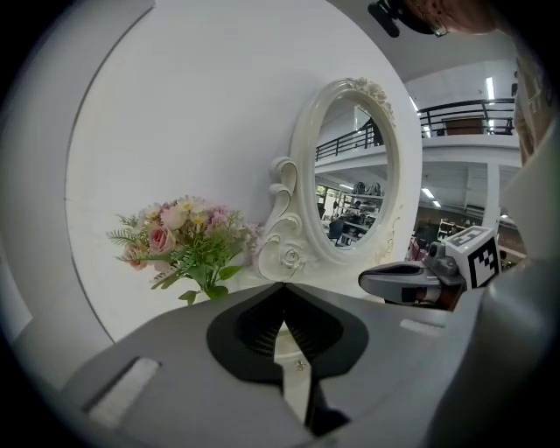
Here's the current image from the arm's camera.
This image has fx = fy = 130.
<question>Give me the depth of the point at (269, 192). Measure in cm. Answer in JSON.</question>
<answer>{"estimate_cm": 32}</answer>
<question>What's the depth of the point at (301, 178) in this frame? Measure in cm. Answer in JSON.</question>
<answer>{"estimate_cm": 29}</answer>
<question>What's the distance to the point at (241, 255) from the camera position? Measure in cm. Answer in JSON.</question>
<answer>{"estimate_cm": 31}</answer>
